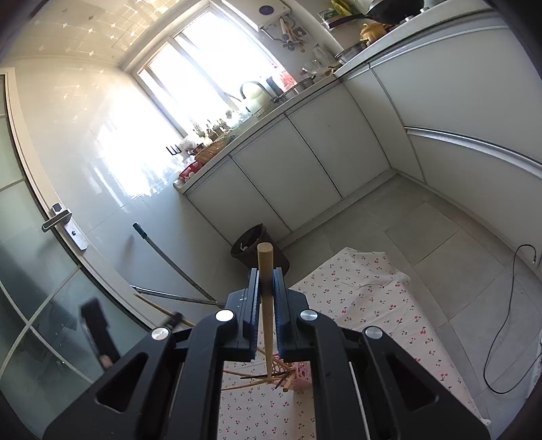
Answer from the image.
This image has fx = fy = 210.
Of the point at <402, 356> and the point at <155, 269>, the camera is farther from the point at <155, 269>.
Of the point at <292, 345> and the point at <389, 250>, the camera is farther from the point at <389, 250>.
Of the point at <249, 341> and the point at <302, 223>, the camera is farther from the point at <302, 223>.
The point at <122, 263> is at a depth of 0.643 m.
